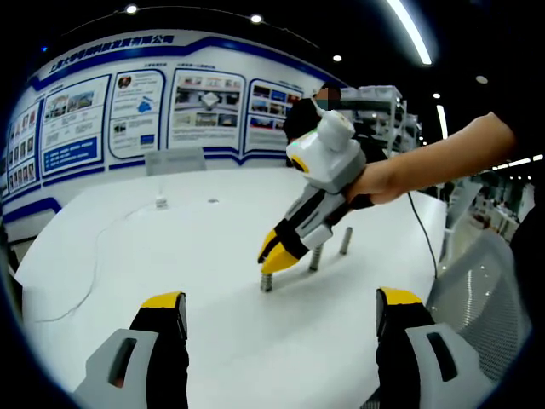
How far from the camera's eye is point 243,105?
205.9 cm

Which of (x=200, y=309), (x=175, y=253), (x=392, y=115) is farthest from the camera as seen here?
(x=392, y=115)

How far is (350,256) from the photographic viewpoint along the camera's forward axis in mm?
334

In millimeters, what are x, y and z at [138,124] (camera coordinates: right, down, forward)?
(-1553, -934, 1402)

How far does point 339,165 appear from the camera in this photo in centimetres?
17.0

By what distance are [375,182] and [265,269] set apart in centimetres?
16.5

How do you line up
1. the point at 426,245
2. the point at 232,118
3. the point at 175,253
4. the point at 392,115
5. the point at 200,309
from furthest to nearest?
the point at 232,118 → the point at 392,115 → the point at 426,245 → the point at 175,253 → the point at 200,309

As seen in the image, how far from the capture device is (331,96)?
1.331 metres

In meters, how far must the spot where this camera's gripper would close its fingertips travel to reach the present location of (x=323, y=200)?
0.120

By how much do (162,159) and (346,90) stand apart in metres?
2.695

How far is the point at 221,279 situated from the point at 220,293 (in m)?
0.029

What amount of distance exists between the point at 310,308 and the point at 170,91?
230.9cm

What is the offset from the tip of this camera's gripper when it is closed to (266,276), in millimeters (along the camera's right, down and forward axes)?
(-19, 31, 112)

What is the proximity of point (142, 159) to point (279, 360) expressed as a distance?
2245 millimetres

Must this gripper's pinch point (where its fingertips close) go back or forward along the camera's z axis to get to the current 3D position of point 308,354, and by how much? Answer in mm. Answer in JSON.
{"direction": "forward", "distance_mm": 33}

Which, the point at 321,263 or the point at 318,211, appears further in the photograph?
the point at 321,263

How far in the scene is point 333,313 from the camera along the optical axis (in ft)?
0.674

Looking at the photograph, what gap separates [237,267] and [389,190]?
25.2cm

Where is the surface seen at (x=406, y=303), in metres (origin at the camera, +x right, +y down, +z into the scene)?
(0.071, 0.053, 0.071)

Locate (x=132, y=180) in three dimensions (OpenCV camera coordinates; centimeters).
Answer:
(-81.1, -15.8, 75.8)

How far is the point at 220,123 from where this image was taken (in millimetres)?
1996

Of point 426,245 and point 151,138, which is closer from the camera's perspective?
point 426,245

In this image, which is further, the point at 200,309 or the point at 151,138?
the point at 151,138

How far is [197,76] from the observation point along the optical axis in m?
1.564

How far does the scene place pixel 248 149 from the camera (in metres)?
2.355

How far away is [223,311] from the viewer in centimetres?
19.6

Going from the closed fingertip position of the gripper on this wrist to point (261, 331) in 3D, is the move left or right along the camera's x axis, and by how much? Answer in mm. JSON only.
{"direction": "left", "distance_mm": 22}
